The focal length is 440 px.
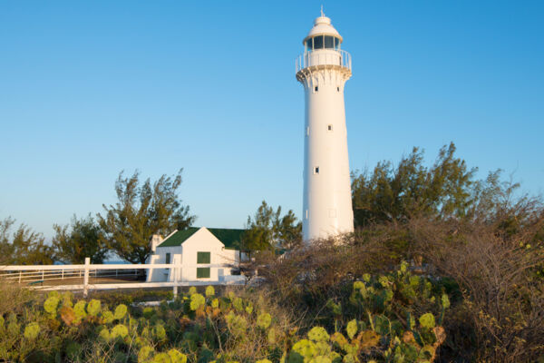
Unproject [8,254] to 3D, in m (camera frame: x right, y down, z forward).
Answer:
(-13.62, 3.78, 22.62)

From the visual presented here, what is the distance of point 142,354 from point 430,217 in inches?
419

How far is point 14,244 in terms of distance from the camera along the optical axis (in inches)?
981

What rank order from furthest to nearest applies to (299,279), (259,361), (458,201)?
(458,201) → (299,279) → (259,361)

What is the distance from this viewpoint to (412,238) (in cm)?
1094

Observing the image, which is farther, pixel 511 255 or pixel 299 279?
pixel 299 279

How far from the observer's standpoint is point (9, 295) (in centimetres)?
854

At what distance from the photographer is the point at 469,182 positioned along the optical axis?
22594mm

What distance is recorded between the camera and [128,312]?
939 cm

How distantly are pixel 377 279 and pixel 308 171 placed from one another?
41.7ft

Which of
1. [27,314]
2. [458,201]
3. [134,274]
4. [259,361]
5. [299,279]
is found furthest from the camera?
[134,274]

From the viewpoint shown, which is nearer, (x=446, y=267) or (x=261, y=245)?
(x=446, y=267)

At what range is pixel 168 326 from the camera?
288 inches

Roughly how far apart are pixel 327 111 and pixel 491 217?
11.6 m

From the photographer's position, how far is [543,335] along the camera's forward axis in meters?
5.86

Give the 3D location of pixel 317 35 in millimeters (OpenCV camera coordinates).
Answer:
(2354, -7480, 22484)

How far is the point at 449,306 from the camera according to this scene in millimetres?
7504

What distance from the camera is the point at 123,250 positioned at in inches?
1128

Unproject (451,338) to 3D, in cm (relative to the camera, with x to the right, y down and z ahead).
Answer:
(284, 248, 693)

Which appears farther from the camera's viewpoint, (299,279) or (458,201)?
(458,201)

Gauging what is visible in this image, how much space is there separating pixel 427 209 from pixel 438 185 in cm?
133

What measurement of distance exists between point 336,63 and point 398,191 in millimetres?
7336

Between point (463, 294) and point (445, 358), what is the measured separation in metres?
1.08
